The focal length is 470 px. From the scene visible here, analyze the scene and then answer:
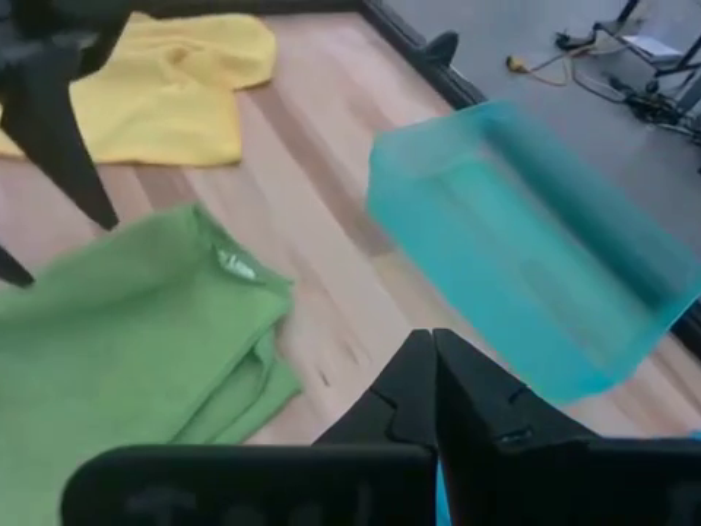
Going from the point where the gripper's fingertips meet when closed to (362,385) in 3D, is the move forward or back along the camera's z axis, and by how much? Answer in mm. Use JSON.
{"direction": "forward", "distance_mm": 212}

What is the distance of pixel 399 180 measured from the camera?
14.42 inches

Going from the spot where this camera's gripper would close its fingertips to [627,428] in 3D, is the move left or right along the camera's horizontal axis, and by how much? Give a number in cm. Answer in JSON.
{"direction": "right", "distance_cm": 19.1}

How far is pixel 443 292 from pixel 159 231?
222mm

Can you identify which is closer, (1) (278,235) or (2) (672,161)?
(1) (278,235)

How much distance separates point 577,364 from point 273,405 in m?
0.20

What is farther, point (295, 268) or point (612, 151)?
point (612, 151)

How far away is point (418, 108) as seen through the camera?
0.54 m

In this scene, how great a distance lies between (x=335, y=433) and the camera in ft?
0.20

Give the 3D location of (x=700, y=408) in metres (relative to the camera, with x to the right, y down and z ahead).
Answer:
(0.288, 0.120, 0.366)

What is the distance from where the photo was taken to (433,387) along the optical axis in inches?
2.94

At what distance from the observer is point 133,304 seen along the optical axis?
12.61 inches

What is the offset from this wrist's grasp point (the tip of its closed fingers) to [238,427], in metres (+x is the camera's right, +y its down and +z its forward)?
(-0.084, 0.079, 0.178)

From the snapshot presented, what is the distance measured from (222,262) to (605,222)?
344 millimetres

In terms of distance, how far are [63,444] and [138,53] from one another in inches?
13.89

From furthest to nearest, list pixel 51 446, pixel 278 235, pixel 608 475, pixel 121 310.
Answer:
1. pixel 278 235
2. pixel 121 310
3. pixel 51 446
4. pixel 608 475

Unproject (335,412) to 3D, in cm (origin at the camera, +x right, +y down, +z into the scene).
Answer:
(-0.9, 9.6, 30.5)

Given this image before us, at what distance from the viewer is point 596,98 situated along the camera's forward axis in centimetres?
256.8

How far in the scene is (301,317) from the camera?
0.34 m

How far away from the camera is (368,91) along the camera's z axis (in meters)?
0.54

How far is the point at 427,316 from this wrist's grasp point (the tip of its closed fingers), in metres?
0.26

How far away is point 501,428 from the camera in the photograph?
61 mm

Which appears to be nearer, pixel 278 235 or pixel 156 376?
pixel 156 376

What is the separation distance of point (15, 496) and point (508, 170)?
471 mm

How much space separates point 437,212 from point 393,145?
0.273 ft

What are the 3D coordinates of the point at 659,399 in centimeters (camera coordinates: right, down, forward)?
(25.0, 11.1, 36.3)

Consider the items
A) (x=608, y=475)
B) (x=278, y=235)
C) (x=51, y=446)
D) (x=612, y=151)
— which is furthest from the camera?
(x=612, y=151)
